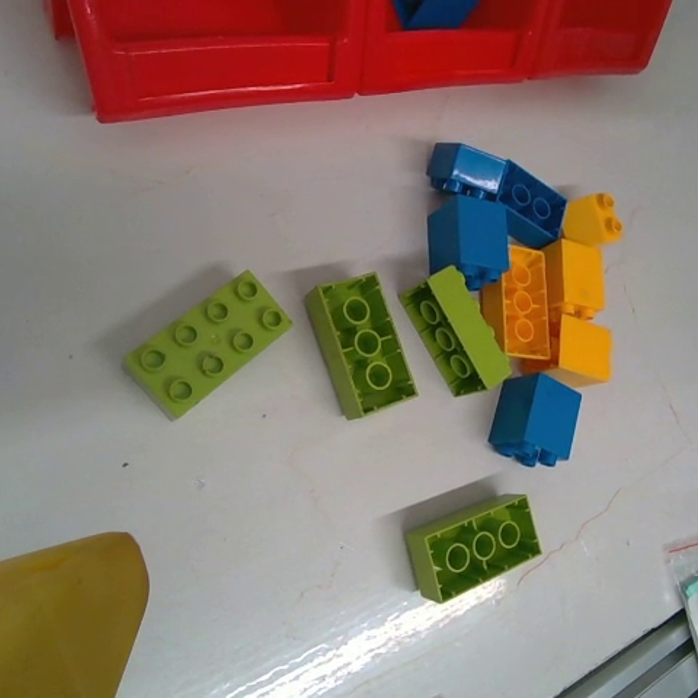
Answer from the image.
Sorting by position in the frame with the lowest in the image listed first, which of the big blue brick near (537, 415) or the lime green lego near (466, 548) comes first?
The lime green lego
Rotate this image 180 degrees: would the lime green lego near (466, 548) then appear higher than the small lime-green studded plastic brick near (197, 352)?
Yes
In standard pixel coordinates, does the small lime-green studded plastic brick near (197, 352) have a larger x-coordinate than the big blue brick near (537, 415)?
No
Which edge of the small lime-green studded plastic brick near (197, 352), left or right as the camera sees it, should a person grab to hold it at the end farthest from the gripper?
Left
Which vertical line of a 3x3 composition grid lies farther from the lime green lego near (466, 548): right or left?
Left
